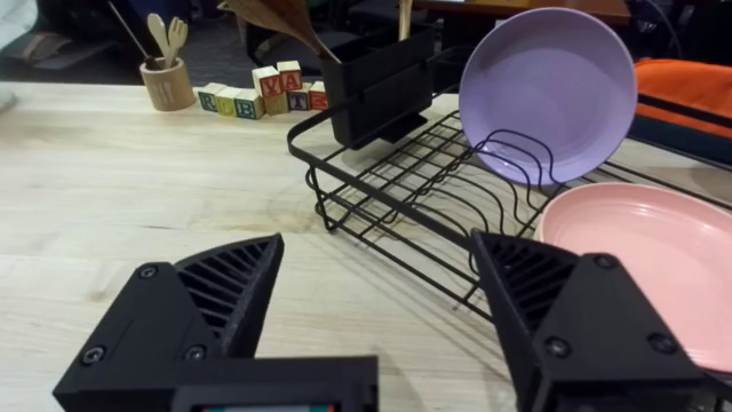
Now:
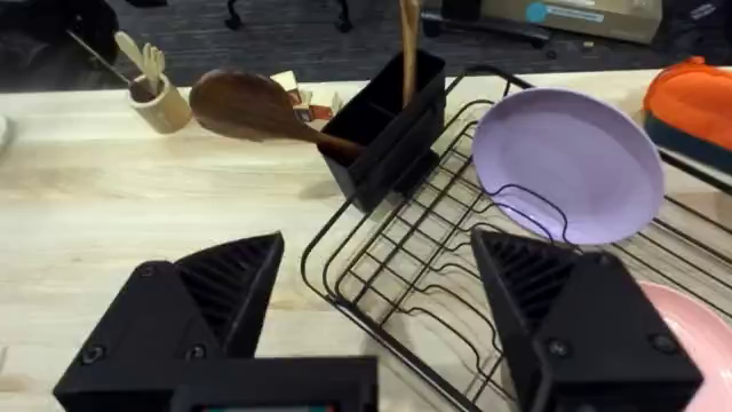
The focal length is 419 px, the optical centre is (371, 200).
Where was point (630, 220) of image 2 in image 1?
[613, 134]
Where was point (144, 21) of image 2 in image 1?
hidden
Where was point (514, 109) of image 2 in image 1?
[498, 52]
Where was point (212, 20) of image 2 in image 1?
hidden
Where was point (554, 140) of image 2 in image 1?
[532, 76]
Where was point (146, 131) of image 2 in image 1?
[147, 108]
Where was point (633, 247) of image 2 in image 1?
hidden
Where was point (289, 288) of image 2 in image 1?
[265, 215]
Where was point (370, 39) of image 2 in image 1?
hidden
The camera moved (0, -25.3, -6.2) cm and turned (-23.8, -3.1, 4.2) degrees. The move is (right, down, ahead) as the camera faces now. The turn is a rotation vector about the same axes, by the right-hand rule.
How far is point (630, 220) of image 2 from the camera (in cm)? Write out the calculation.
Match in image 1: (613, 134)
Lens distortion: small
Without the rotation = (613, 134) rotated by (23.8, 3.1, -4.2) degrees = (681, -101)
Disparity in y = -101 - 220 = -321 px
Pixels from centre = -101 - 200 = -301 px
Depth = (focal length · move down - pixels from centre · move ahead) / disparity = (419 · (-25.3) - (-301) · (-6.2)) / (-321) = (-10600.7 - 1866.2) / (-321) = -12466.9 / (-321) = 38.8 cm
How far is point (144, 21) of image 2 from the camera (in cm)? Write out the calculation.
Match in image 1: hidden, so can't triangulate
Depth by eye ≈ 211.9 cm
